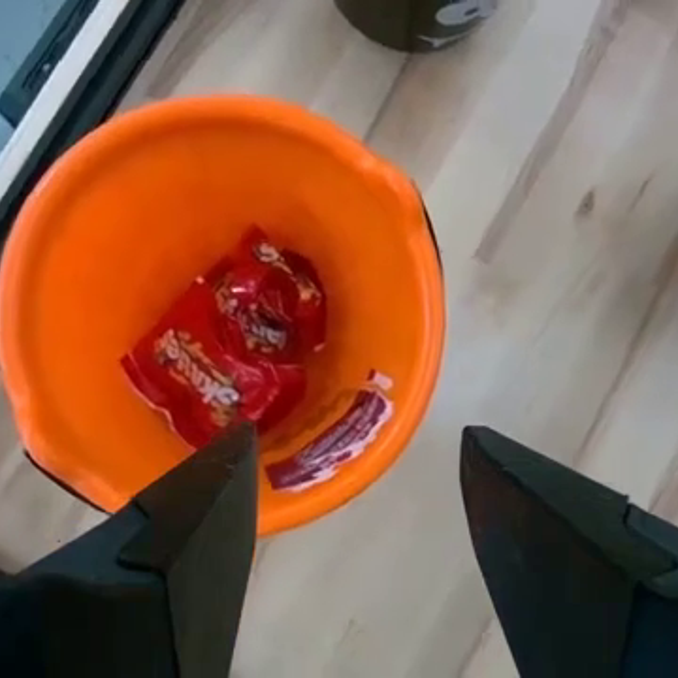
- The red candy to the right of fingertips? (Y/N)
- N.
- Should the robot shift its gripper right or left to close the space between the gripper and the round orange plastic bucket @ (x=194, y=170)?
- Left.
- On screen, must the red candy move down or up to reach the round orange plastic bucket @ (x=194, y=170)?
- Up.
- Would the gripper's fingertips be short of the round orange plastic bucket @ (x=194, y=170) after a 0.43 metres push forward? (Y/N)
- N.
